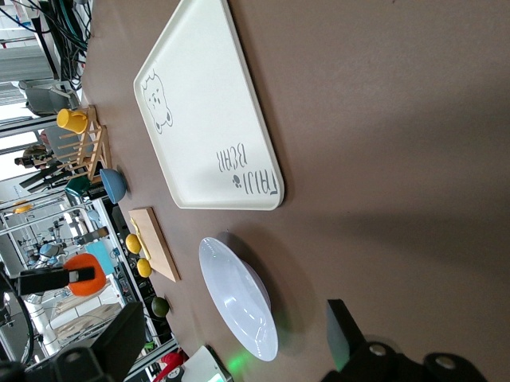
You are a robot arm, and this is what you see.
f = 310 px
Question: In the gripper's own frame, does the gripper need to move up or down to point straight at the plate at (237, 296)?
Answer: Down.

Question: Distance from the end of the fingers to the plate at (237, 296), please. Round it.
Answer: About 42 cm.

